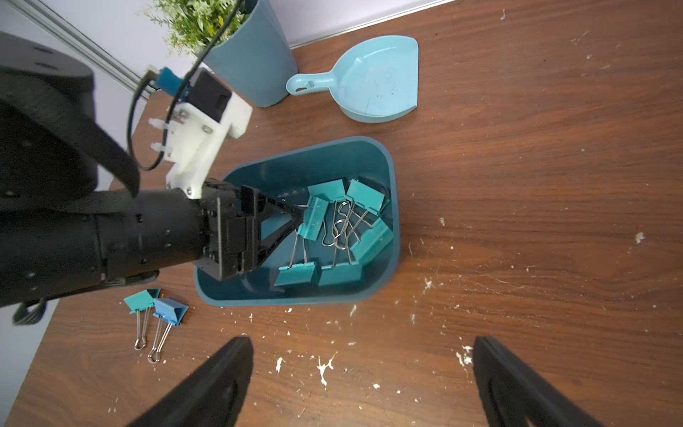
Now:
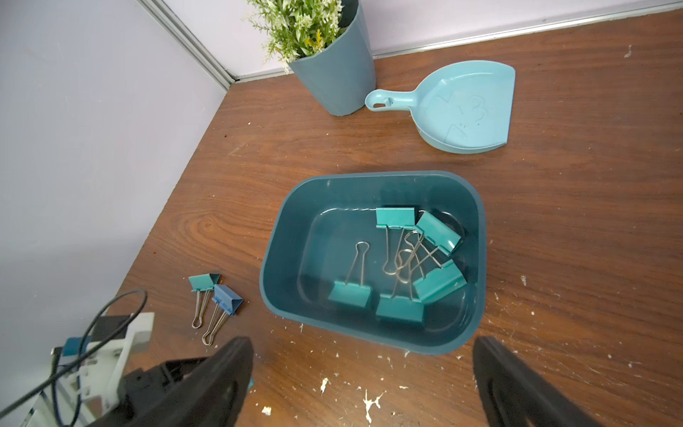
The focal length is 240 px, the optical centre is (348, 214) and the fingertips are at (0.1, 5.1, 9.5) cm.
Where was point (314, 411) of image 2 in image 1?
[272, 392]
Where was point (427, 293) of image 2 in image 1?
[362, 253]
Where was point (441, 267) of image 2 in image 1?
[372, 227]
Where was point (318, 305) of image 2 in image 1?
[265, 292]
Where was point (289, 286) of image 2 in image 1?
[235, 281]
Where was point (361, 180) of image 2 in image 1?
[286, 160]
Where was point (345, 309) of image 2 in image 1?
[292, 287]
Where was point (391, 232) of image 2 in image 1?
[326, 207]
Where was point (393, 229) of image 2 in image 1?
[326, 204]
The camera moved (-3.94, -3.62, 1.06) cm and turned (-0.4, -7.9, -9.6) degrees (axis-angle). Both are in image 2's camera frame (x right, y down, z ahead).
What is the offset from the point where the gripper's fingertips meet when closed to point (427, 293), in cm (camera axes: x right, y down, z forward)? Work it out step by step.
Same point in image 1: (362, 253)
Lens distortion: small
Without the rotation = (362, 253) rotated by (0.4, 7.9, 9.6) degrees = (389, 257)
Disparity in x = 389 − 427 = -38 px
Pixels from centre = 389 − 348 = 41 px
Depth = (focal length × move right − pixels from centre × move ahead) ÷ disparity = (240 × (-3.94) − 41 × 1.06) ÷ (-38) = (-945.6 − 43.46) ÷ (-38) = -989.06 ÷ (-38) = 26.0 cm
Right of the camera ≈ 8.6 cm
Down from the camera ≈ 8.1 cm
From the fingertips = (right, down, depth) − fingertips = (8.6, 8.1, 26.0) − (0.1, 5.1, 9.5) = (8.5, 3.0, 16.5) cm
Between the fingers? no
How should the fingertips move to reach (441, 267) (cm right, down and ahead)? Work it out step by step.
Same point in image 1: (372, 227)
Lens distortion: small
Without the rotation = (372, 227) rotated by (0.4, 7.9, 9.6) degrees = (403, 232)
Disparity in x = 403 − 441 = -38 px
Pixels from centre = 403 − 348 = 55 px
Depth = (focal length × move right − pixels from centre × move ahead) ÷ disparity = (240 × (-3.94) − 55 × 1.06) ÷ (-38) = (-945.6 − 58.3) ÷ (-38) = -1003.9 ÷ (-38) = 26.4 cm
Right of the camera ≈ 10.2 cm
Down from the camera ≈ 5.4 cm
From the fingertips = (right, down, depth) − fingertips = (10.2, 5.4, 26.4) − (0.1, 5.1, 9.5) = (10.1, 0.3, 16.9) cm
Between the fingers? no
